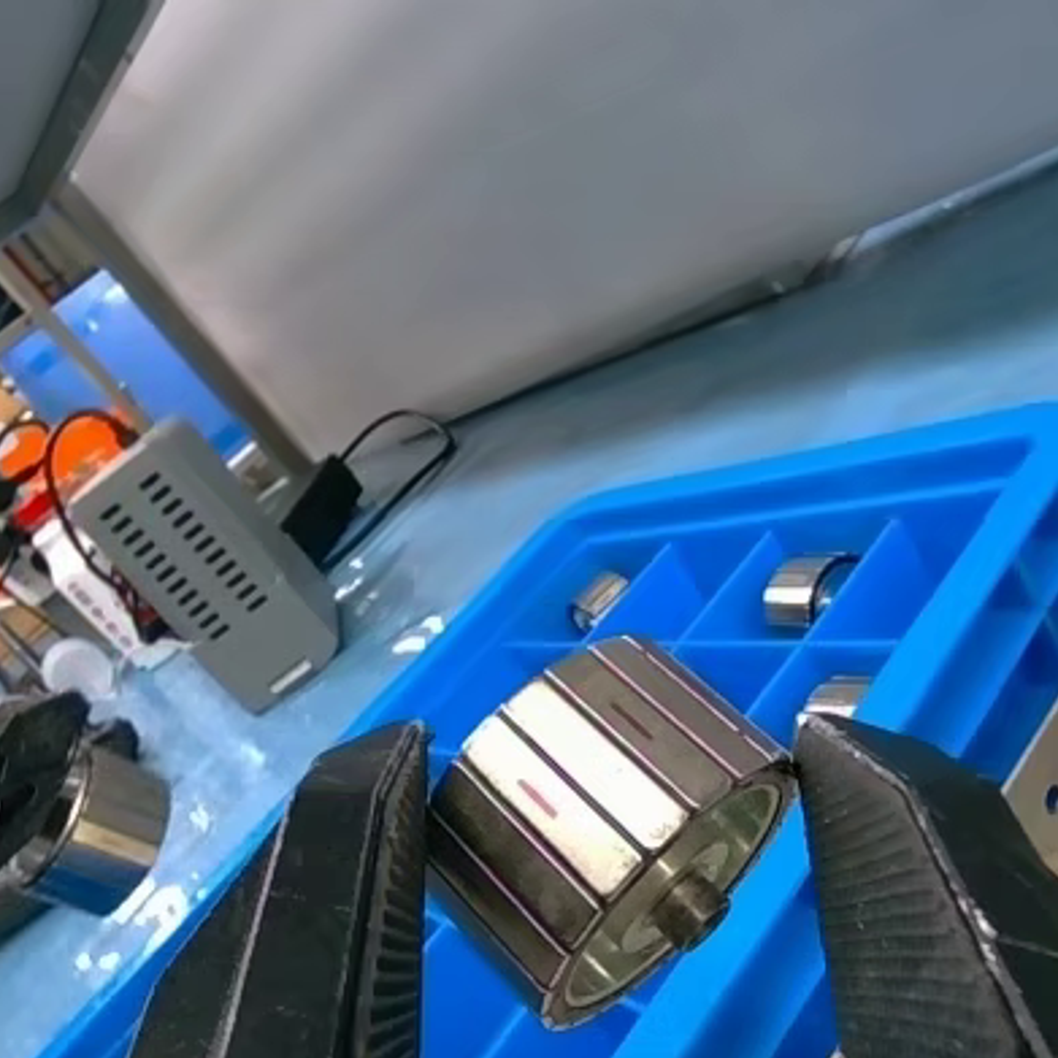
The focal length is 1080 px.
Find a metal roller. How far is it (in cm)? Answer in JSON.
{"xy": [599, 818], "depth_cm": 10.1}
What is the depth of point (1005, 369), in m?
0.43
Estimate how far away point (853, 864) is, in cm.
9.1
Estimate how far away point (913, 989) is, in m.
0.08
